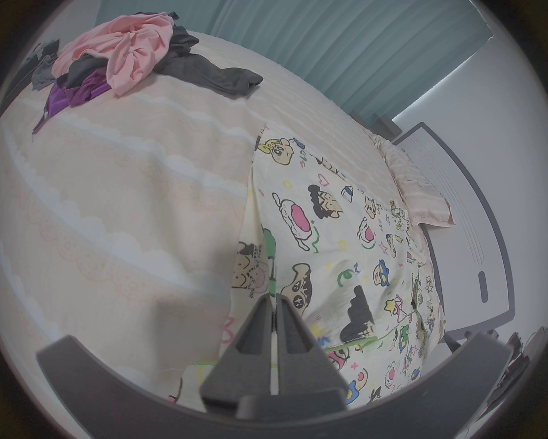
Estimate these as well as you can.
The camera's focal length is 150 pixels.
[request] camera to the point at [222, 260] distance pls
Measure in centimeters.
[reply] 9.3 centimeters
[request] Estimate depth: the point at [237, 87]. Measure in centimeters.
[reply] 18.2 centimeters
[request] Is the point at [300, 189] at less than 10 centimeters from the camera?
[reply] no
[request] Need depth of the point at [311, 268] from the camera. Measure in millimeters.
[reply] 118 millimeters
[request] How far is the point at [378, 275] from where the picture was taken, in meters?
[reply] 0.169 meters
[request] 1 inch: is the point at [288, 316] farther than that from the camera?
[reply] yes
